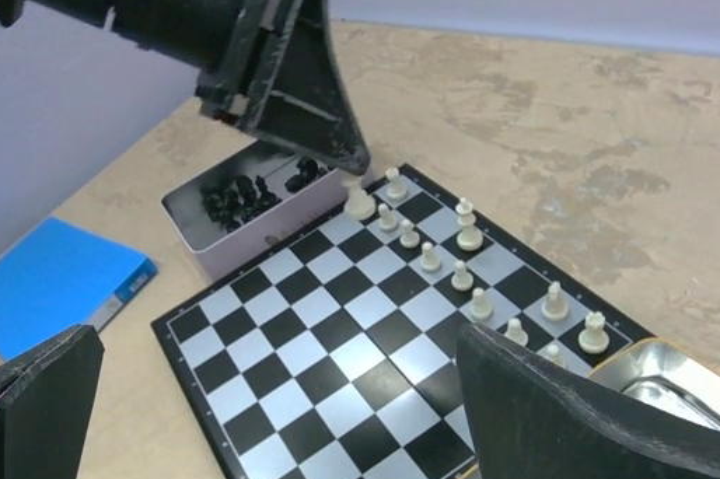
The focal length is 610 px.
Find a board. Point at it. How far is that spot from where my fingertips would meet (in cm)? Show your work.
Where the fingertips would meet: at (276, 337), depth ≈ 15.0 cm
Board: at (310, 345), depth ≈ 47.0 cm
Forward = object depth - fingertip depth = 47.0 - 15.0 = 32.0 cm
Right of the fingertips ≈ 2.2 cm
Down from the fingertips ≈ 3.9 cm
Distance = √(forward² + right² + down²) = √(32.0² + 2.2² + 3.9²) = 32.3 cm
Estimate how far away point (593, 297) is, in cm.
41.9
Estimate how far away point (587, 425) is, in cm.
8.6
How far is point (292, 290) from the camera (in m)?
0.515
